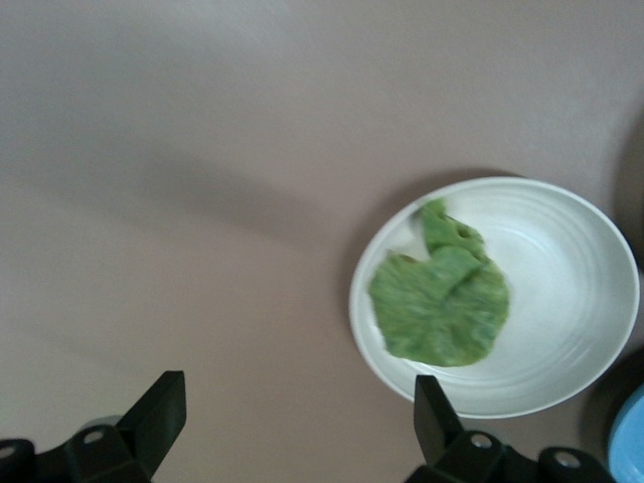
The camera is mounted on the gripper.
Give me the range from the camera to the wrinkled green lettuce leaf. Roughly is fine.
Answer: 30 centimeters
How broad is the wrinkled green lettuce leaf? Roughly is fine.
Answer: 11 centimeters
